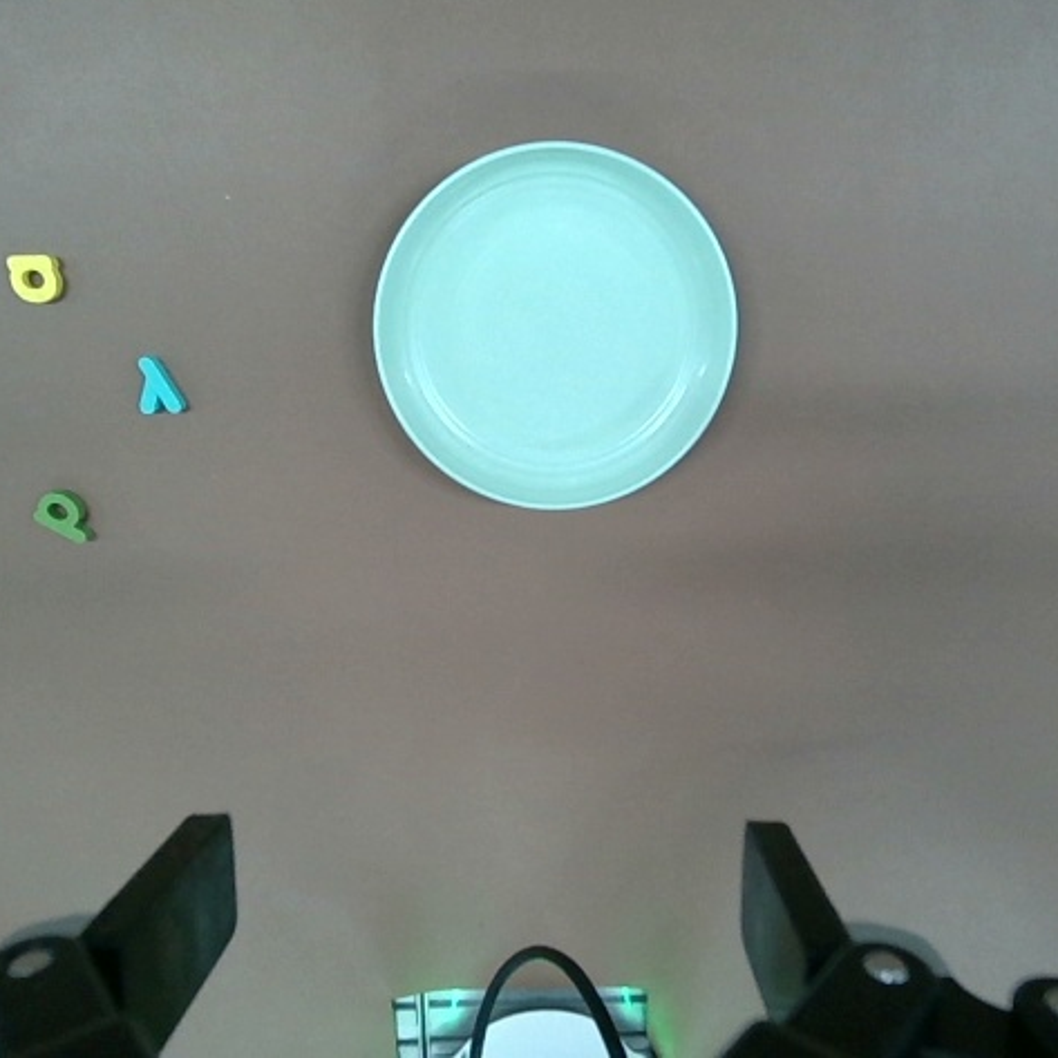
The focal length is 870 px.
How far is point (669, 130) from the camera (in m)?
0.463
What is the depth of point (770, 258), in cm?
48.8
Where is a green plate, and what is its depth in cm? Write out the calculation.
Position in the image: (553, 325)
Endpoints: (554, 142), (554, 511)
Span in the image = 511 - 142 = 369 px
True span ≈ 20.0 cm
Distance from the camera = focal length * true span / span in the image = 870 * 20.0 / 369 = 47.2 cm
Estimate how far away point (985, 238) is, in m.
0.488
